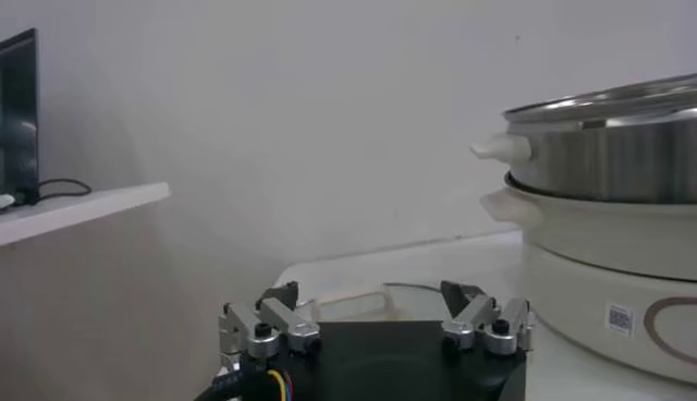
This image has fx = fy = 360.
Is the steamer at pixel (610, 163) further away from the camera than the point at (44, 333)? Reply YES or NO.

NO.

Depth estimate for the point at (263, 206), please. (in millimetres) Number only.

669

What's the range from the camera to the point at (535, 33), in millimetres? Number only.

569

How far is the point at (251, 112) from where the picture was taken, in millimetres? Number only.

629

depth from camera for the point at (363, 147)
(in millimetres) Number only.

632

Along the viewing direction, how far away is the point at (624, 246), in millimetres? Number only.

269

